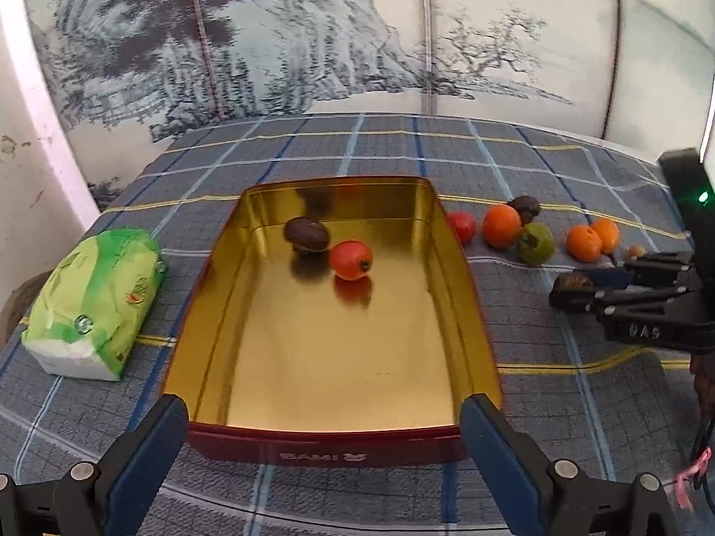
Using only one horizontal arrow key, which one, left or right, walks a crosshair from the small red-orange fruit at pixel (x=351, y=260) onto the green packet at pixel (x=96, y=306)? Left.
Which direction, left or right, should a viewer glance to move from the green packet at pixel (x=96, y=306) over to the small red-orange fruit at pixel (x=351, y=260) in this picture? Right.
